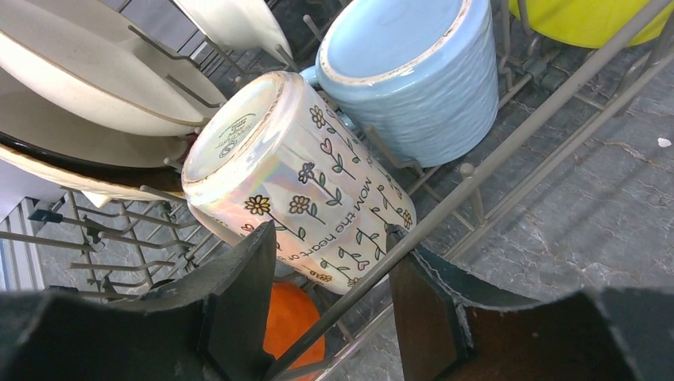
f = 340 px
[request] Tell me how far into the scene the spot at pixel <56, 74> sits, measured from the camera. Use centimeters.
[reply] 21 cm
[request] Give me the range from the camera to the spot at pixel <552, 283>. Use centimeters.
[reply] 23 cm
[request] Can you tell how far the spot at pixel <59, 147> is from the camera? Use centimeters.
[reply] 24 cm
[request] Please give distance of the spot at pixel <513, 173> from the spot at pixel <59, 147>. Use centimeters.
[reply] 33 cm
[request] Quick one: depth of the spot at pixel <576, 178>? Use centimeters.
[reply] 24 cm
[request] What distance is the spot at pixel <612, 72> from the camera at? Use centimeters.
[reply] 25 cm
[request] What is the true 3D distance from the spot at pixel <528, 272> to the spot at pixel <612, 72>? Use centimeters.
[reply] 16 cm
